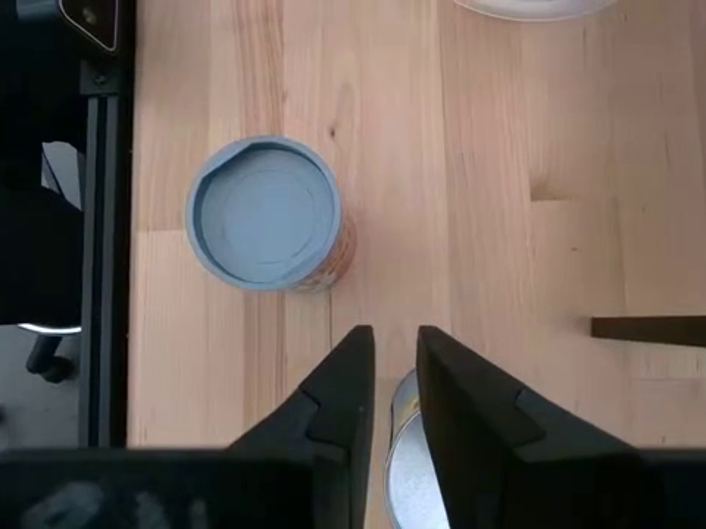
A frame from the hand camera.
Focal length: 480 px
(1) In terms of distance to the camera, which is greater: point column 37, row 416 or the silver-topped can at column 411, row 463?
Solution: Point column 37, row 416
(2) In terms of distance to the camera, which is greater: point column 542, row 124 or point column 297, row 253?
Solution: Point column 542, row 124
(3) In terms of distance to the camera, which is greater: point column 218, row 250 or point column 128, row 149?
Solution: Point column 128, row 149
